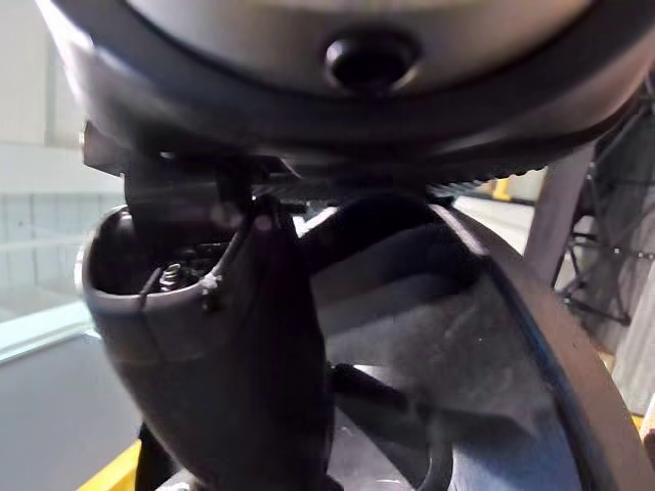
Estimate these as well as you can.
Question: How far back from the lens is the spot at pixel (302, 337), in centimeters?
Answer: 7.5

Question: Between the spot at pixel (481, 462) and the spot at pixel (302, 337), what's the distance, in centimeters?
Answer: 5.7

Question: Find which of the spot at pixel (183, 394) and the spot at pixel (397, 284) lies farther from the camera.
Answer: spot at pixel (397, 284)

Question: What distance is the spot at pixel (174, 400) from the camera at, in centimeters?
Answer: 5.8

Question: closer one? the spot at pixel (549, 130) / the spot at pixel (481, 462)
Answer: spot at pixel (549, 130)

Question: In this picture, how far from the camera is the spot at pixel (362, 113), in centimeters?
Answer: 5.3

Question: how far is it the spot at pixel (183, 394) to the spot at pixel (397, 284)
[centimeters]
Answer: 6.0

